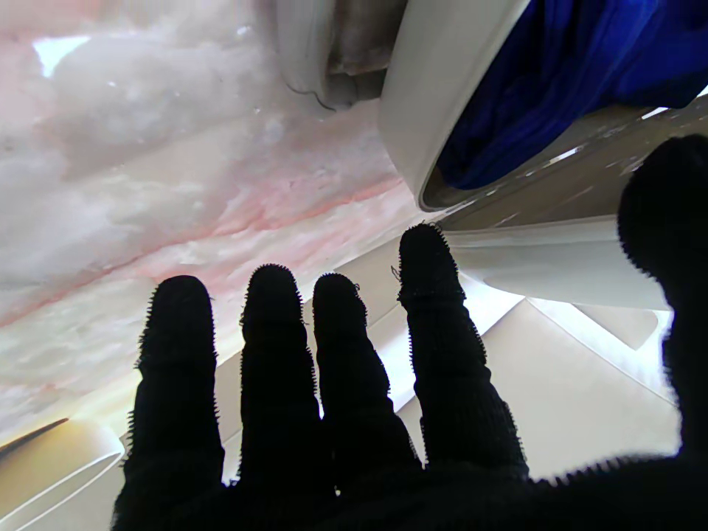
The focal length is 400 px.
- pixel (572, 407) camera distance: 40.4 cm
- depth of pixel (239, 192): 22.5 cm
- farther from camera (pixel (122, 406) vs pixel (383, 108)): pixel (122, 406)
